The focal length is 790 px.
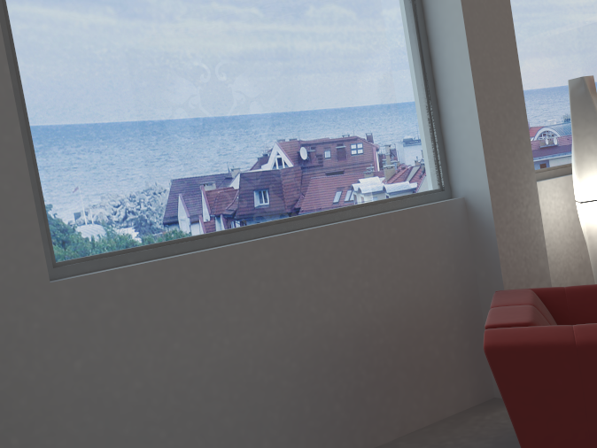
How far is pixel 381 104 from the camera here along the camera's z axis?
4.40m

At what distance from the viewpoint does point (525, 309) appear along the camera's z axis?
3392mm

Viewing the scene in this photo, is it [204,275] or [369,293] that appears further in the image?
[369,293]

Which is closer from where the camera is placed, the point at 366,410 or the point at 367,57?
the point at 366,410

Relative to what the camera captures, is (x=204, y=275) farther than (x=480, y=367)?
No

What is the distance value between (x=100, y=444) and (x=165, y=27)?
1.91 m

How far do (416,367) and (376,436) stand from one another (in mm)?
438

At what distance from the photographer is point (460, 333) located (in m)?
4.47

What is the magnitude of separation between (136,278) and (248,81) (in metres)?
1.17

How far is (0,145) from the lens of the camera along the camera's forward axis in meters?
3.18

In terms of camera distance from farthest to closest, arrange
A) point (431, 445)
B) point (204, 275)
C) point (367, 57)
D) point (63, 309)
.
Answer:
point (367, 57), point (431, 445), point (204, 275), point (63, 309)

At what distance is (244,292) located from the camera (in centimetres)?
374

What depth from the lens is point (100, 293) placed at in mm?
3363

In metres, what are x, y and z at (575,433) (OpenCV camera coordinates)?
(1.07, 0.81, 2.99)

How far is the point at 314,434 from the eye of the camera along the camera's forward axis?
391 centimetres

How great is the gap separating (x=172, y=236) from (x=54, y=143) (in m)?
0.67

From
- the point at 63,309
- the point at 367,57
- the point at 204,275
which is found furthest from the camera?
the point at 367,57

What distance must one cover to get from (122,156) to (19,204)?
55cm

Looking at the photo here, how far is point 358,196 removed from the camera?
14.1 feet

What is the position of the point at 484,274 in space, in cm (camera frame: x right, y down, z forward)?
(108, 29, 451)

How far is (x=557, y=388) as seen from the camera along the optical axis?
2966mm

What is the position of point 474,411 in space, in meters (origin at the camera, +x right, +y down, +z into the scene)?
(1.00, 1.06, 4.41)

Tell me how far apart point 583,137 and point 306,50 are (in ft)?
5.67
